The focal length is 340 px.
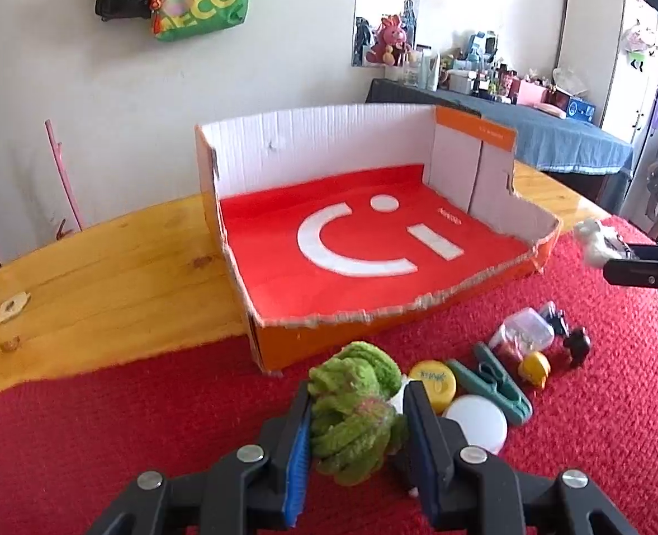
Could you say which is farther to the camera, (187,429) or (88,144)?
(88,144)

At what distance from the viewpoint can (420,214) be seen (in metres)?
0.37

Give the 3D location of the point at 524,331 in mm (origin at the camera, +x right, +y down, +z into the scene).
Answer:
(138, 43, 212)

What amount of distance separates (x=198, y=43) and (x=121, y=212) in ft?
2.50

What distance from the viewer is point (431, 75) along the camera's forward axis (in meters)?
1.15

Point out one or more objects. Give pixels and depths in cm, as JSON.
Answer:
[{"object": "red cloth", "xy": [137, 436], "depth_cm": 16.7}]

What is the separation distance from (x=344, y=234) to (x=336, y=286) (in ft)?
0.27

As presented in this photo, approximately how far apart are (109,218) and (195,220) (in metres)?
1.22

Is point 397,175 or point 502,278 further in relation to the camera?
point 397,175

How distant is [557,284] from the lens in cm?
28.0

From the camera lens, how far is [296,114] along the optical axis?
337 mm

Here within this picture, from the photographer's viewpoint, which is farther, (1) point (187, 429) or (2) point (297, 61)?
(2) point (297, 61)

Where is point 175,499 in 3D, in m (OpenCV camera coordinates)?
(-0.038, 0.053, 0.062)

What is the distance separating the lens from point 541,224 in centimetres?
29.5

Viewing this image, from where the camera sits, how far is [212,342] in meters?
0.23

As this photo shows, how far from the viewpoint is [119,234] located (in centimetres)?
37.0

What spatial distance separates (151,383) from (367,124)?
33.8cm

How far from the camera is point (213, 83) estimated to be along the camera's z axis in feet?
3.79
